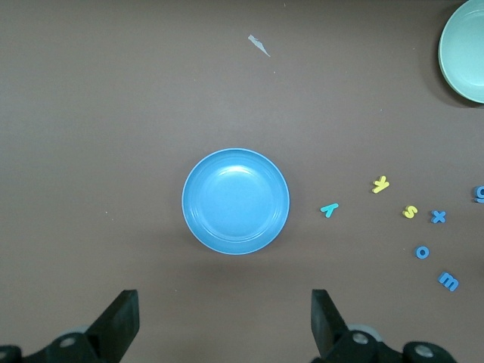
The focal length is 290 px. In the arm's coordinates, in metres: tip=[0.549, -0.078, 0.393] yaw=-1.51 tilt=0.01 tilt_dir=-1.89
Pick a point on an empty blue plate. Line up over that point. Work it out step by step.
Empty blue plate: pixel (235, 200)
Where the gripper would land: (237, 198)
Offset right in the picture ≈ -0.004 m
Offset up in the picture ≈ -0.004 m
Picture right, in the arm's axes = (cos(yaw), sin(yaw)) = (cos(-1.51), sin(-1.51)) = (0.061, -0.998)
Picture up, in the arm's axes = (-sin(yaw), cos(yaw)) = (0.998, 0.061)
Move = offset right * picture right + offset up * picture up = -0.004 * (0.061, -0.998) + (-0.004) * (0.998, 0.061) = (-0.004, 0.004) m
Target = tip + move = (0.549, -0.078) + (-0.004, 0.004) = (0.545, -0.074) m
Length of the move = sqrt((-0.004)^2 + 0.004^2) = 0.006 m
Lined up already (within 0.02 m)? 0.006 < 0.02, so yes
